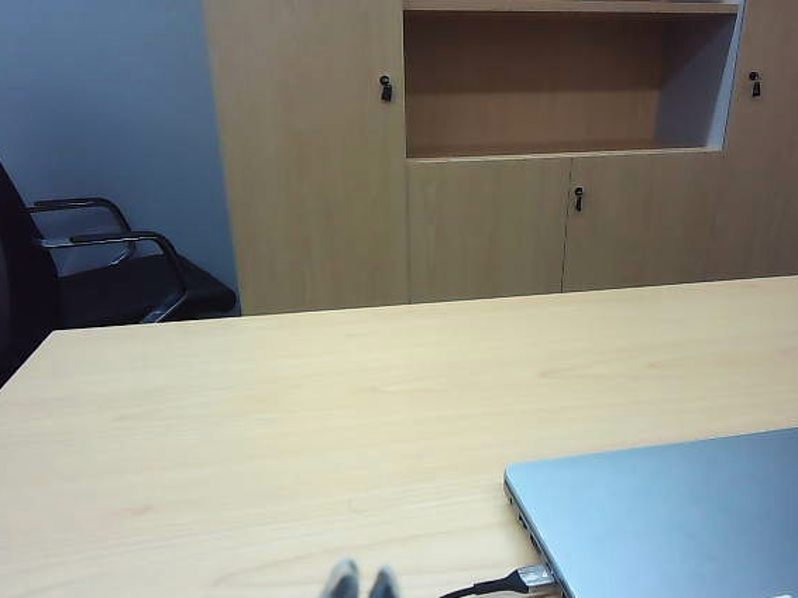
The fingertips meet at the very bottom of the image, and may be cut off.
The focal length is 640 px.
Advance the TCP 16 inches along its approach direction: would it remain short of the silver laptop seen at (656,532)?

nope

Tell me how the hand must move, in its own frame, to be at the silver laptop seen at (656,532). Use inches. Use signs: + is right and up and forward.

5.1, -7.0, 7.4

